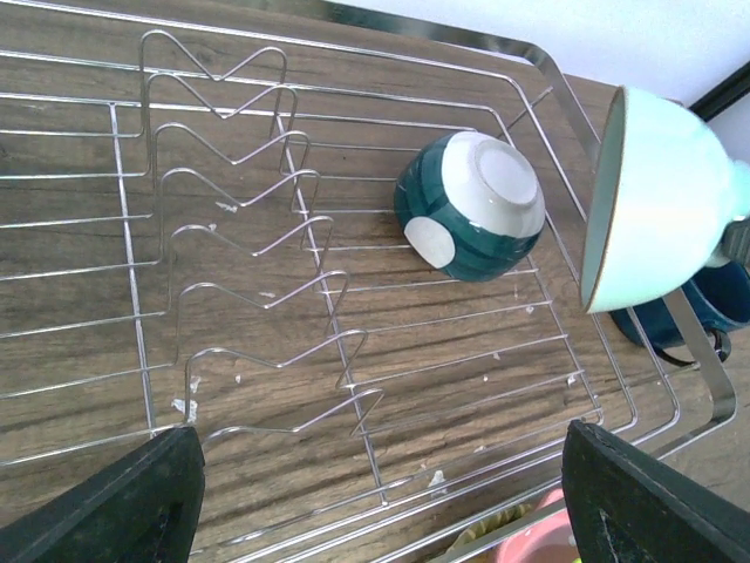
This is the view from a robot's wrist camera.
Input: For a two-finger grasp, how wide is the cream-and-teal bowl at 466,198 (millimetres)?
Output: About 106 millimetres.
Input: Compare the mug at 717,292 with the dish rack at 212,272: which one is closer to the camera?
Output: The dish rack.
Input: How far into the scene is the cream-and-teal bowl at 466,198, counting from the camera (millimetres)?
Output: About 307 millimetres.
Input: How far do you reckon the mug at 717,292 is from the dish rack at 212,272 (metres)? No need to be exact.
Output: About 0.44 metres.
